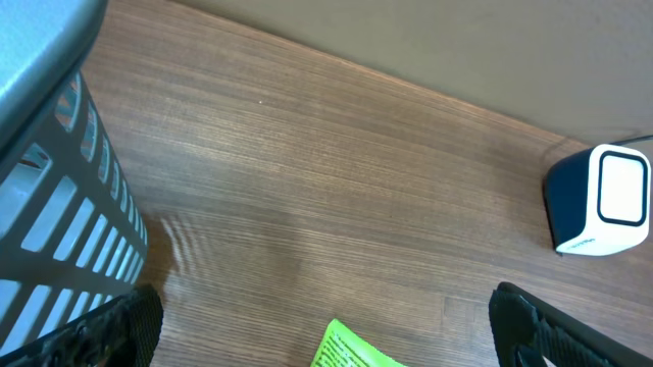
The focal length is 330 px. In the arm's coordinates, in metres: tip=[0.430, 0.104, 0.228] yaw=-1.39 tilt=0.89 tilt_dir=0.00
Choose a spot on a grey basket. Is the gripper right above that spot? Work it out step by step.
Grey basket: at (73, 232)
Going straight down, the gripper lands at: (268, 320)
Offset right in the picture ≈ -0.104 m
Offset up in the picture ≈ 0.032 m
Picture right, in the arm's axes = (cos(yaw), sin(yaw)) = (cos(-1.39), sin(-1.39)) = (0.180, -0.984)
Picture up, in the arm's axes = (-sin(yaw), cos(yaw)) = (0.984, 0.180)
Move = offset right * picture right + offset up * picture up = -0.104 * (0.180, -0.984) + 0.032 * (0.984, 0.180) = (0.013, 0.108) m
Target = tip + move = (0.430, 0.104) + (0.013, 0.108) = (0.443, 0.212) m
Distance to move = sqrt(0.013^2 + 0.108^2) = 0.109 m
Lined up (within 0.02 m)? 0.109 >= 0.02, so no
